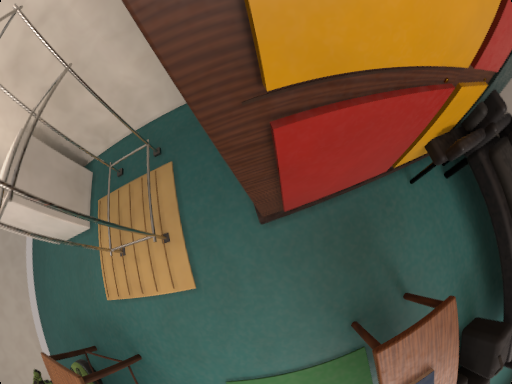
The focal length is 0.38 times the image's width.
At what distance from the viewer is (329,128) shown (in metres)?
0.491

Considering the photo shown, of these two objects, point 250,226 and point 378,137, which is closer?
point 378,137

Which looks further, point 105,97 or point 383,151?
point 105,97

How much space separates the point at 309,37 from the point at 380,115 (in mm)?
406

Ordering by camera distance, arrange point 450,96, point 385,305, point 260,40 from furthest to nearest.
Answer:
1. point 385,305
2. point 450,96
3. point 260,40

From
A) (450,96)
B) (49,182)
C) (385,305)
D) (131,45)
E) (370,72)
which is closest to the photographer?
(370,72)

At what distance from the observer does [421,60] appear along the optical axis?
277 mm

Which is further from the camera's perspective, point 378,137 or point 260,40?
point 378,137

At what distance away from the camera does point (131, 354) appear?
3.699 feet

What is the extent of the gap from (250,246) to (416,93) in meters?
1.291

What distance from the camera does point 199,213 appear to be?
1483mm

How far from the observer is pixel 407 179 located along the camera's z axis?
126.7cm

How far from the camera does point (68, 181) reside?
147.5 cm

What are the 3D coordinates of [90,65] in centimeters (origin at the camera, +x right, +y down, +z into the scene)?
(-152.5, -116.5, 101.6)

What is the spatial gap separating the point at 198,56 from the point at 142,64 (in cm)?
175.3

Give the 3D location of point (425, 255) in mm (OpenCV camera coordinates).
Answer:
(1345, 504, 1045)

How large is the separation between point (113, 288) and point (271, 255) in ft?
5.245

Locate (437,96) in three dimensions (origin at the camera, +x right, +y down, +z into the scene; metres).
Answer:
(0.697, -0.367, 0.434)

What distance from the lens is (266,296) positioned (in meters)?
1.198

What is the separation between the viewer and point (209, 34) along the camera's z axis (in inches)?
8.30

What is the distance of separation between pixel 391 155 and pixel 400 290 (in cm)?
99.9

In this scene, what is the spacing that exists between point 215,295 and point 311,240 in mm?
805

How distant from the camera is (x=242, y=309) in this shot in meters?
1.190
